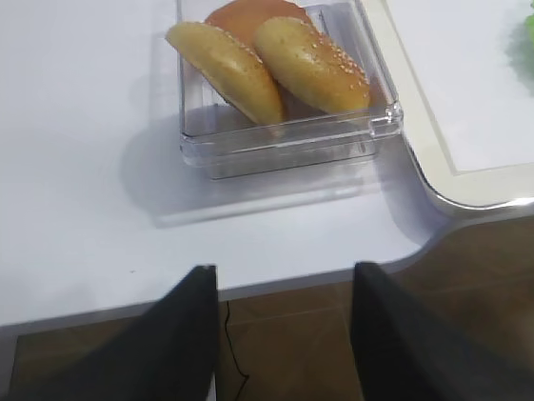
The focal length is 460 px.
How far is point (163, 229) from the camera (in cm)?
31.4
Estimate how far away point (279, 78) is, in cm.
29.5
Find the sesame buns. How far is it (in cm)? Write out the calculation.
Pixel: (306, 62)
Edges: (263, 22), (360, 112)
Span in pixels = sqrt((360 - 263)^2 + (112 - 22)^2) = 132 px
Real span ≈ 8.2 cm
Depth = focal length * real span / span in pixels = 460 * 8.2 / 132 = 28.6 cm
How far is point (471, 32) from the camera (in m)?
0.415
